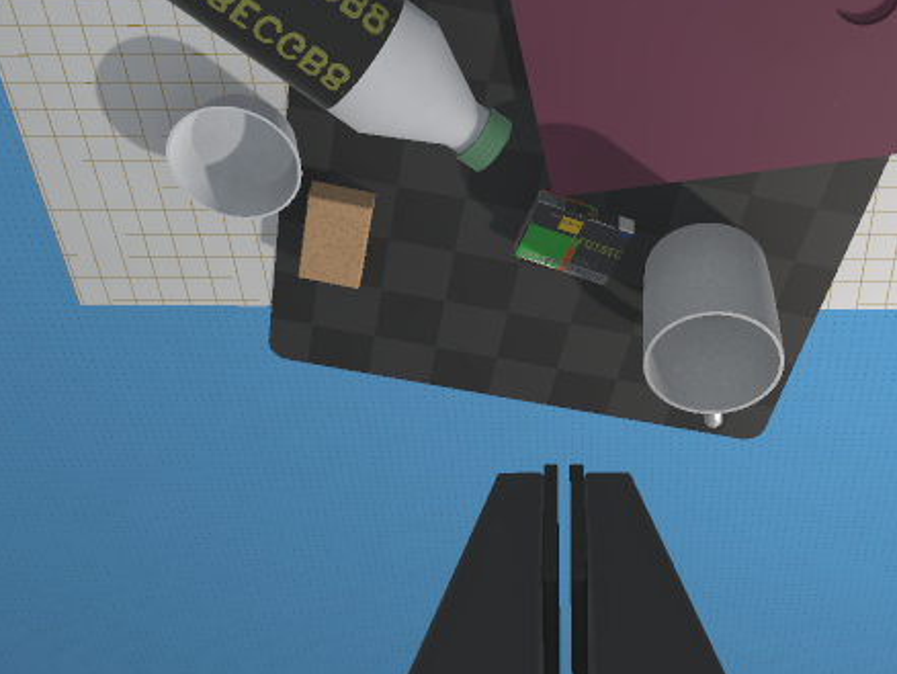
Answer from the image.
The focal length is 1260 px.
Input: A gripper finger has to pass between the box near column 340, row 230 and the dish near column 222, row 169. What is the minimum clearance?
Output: 1 centimeter.
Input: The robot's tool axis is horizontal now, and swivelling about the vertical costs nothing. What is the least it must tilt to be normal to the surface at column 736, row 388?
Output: 0 deg.
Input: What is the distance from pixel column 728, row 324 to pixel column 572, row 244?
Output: 11 centimeters.
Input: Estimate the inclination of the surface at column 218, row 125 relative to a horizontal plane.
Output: 0 deg.
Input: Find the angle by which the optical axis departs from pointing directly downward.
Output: 42 deg.
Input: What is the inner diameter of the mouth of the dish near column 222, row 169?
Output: 7 centimeters.
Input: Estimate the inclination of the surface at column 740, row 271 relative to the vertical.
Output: 1 deg.
